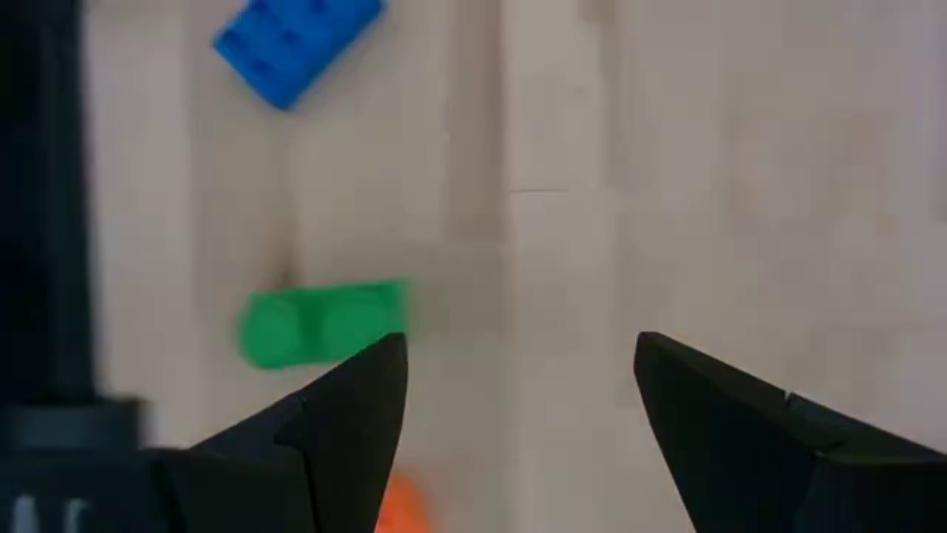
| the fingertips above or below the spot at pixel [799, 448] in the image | above |
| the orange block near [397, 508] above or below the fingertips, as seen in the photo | below |
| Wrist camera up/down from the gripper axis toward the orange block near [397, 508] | down |
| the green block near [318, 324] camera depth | 0.197 metres |
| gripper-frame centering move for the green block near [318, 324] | left by 0.076 metres, down by 0.036 metres |
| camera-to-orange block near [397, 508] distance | 0.210 metres |
